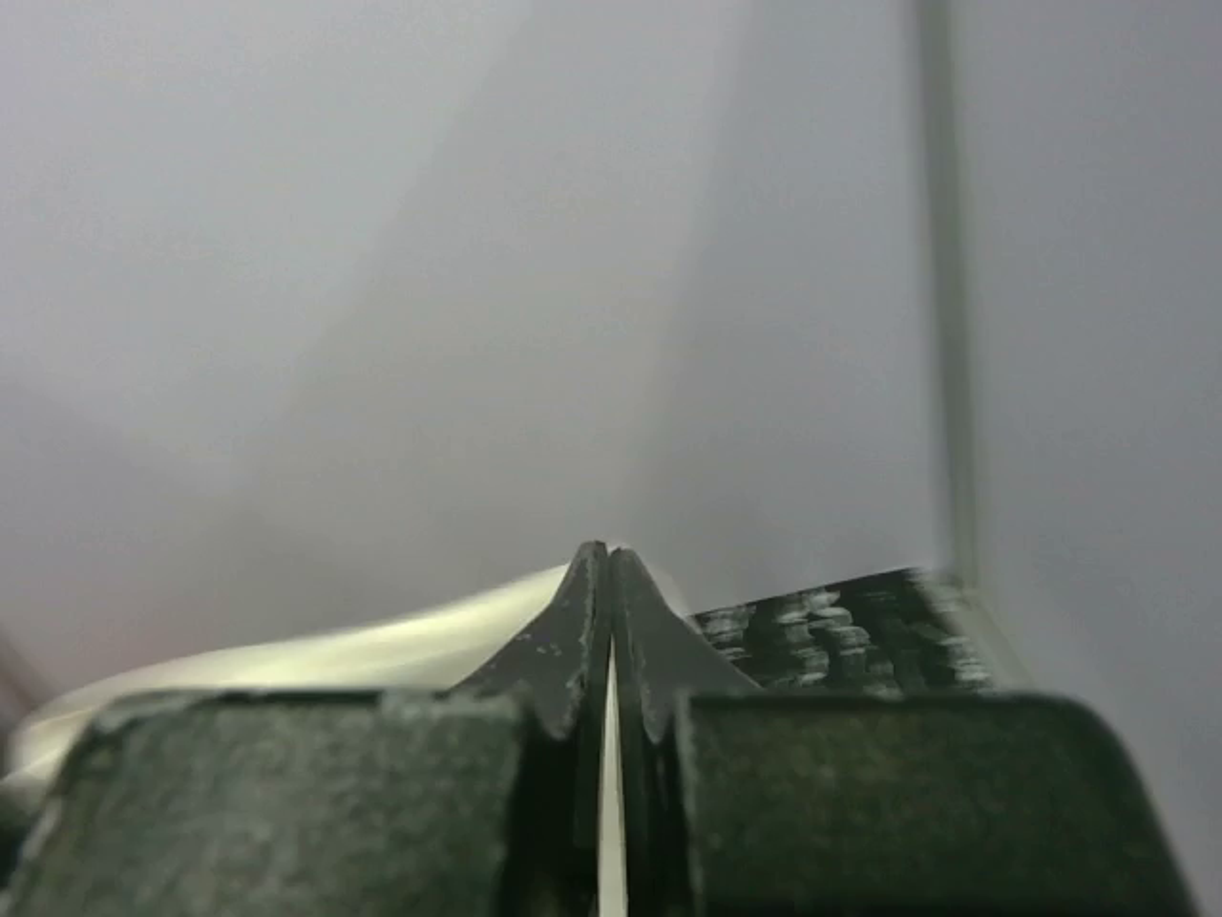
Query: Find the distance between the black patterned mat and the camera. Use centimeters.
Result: 81.7 cm
